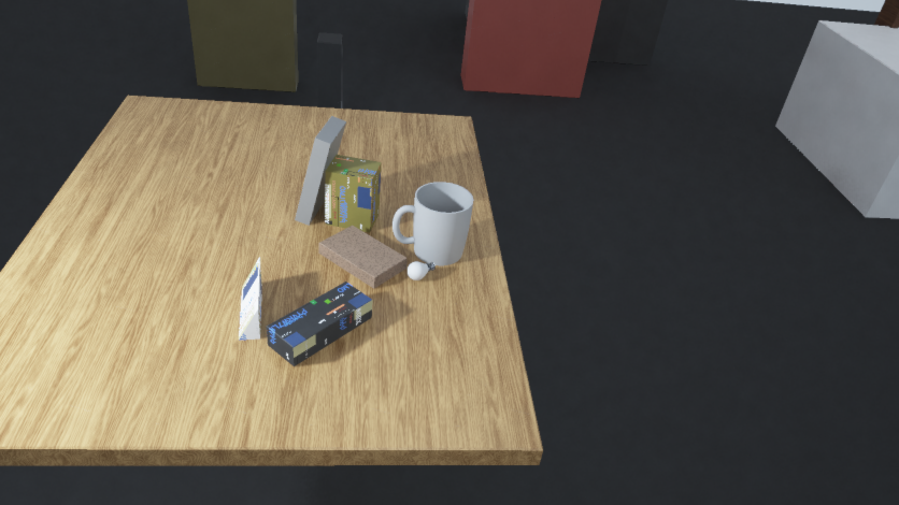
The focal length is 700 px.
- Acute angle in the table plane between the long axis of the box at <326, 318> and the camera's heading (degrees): 37
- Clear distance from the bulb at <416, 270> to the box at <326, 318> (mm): 89
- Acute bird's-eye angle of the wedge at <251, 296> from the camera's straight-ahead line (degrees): 15
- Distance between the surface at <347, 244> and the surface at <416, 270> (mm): 110
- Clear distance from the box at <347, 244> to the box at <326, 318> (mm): 42
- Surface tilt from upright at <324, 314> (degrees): 90
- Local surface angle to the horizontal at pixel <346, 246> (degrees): 0
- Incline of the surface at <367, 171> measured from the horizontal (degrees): 0
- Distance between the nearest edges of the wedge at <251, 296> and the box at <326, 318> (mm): 15
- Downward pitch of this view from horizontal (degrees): 36
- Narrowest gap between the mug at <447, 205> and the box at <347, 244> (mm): 16
